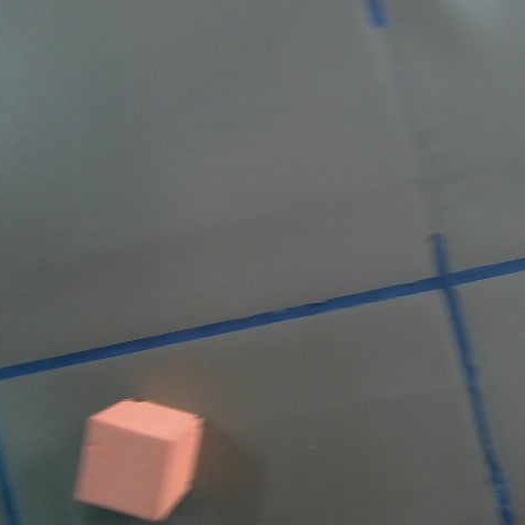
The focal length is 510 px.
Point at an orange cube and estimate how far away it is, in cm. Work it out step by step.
Location: (140, 453)
Opposite edges: (82, 447), (194, 470)
Span in pixels = √((194 - 82)² + (470 - 447)²) = 114 px
Physical span ≈ 8.6 cm
Depth = focal length · physical span / span in pixels = 510 · 8.6 / 114 = 38.5 cm
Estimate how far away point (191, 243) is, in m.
0.412
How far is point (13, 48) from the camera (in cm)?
42.2
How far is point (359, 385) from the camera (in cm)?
40.2
